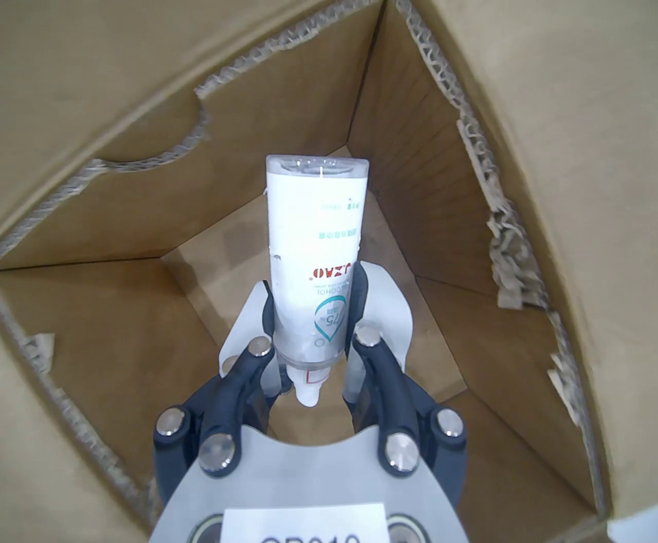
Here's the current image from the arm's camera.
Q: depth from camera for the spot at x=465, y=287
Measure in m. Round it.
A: 0.16 meters.
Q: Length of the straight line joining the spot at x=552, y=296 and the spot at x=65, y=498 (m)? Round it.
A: 0.25 meters.
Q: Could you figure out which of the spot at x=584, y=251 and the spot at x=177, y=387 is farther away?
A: The spot at x=177, y=387.
